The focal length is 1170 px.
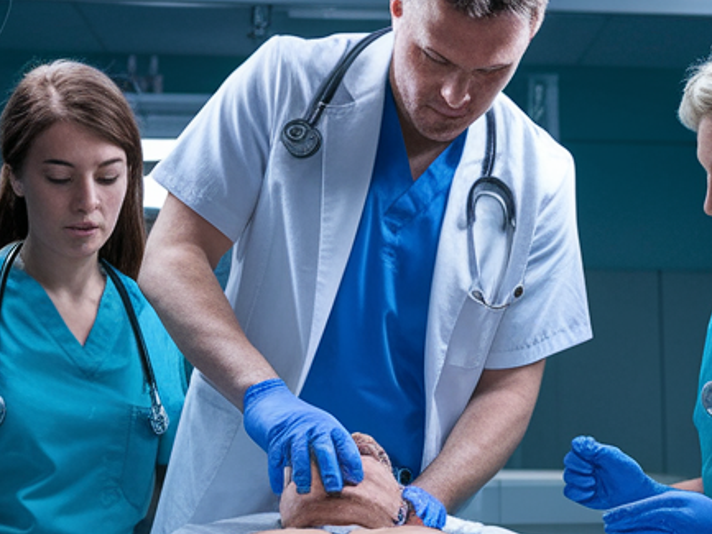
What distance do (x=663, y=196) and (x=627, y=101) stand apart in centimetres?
50

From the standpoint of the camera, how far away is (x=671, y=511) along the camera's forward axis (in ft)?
4.81

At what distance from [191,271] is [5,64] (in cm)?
410

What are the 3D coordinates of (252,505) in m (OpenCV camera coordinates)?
(-0.16, 0.37, 1.81)

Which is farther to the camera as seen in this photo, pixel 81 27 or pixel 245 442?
pixel 81 27

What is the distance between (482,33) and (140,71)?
4309mm

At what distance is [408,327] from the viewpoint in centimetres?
190

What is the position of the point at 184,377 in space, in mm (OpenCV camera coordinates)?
(-335, 216, 2310)

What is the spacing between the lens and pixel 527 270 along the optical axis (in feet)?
6.50

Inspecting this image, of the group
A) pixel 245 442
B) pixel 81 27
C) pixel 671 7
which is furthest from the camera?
pixel 81 27

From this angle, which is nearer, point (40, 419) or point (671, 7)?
point (40, 419)

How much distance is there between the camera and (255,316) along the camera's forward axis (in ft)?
6.21

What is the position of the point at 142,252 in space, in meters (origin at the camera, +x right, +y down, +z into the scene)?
(-0.42, -0.03, 2.30)

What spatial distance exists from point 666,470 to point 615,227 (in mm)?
1169

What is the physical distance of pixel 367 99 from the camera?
1.91 meters

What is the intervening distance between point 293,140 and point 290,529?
0.65 meters

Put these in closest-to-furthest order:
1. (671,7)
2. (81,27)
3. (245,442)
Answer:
(245,442), (671,7), (81,27)

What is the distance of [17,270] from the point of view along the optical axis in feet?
6.74

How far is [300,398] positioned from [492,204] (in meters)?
0.45

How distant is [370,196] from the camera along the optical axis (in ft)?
6.27

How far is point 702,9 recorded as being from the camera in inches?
111

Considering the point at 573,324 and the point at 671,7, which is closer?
the point at 573,324

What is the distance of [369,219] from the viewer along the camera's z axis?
1900mm
